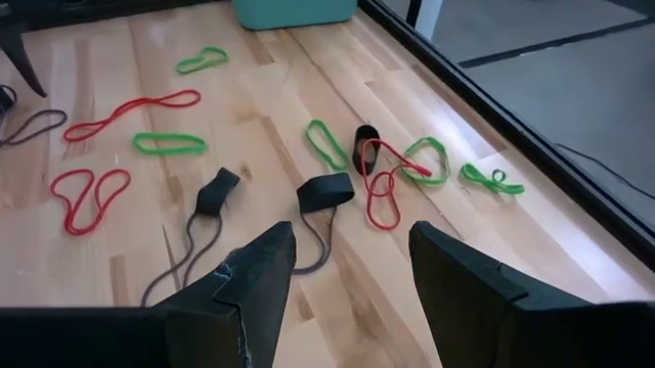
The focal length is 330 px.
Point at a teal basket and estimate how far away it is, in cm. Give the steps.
Location: (262, 14)
Endpoints: (237, 14), (352, 14)
Size in the image = 352 - 237 = 115 px
True size: about 16.8 cm
Depth = focal length * true size / size in the image = 330 * 16.8 / 115 = 48.2 cm
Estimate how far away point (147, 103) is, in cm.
37.8
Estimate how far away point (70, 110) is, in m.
0.36
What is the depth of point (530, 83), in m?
1.81
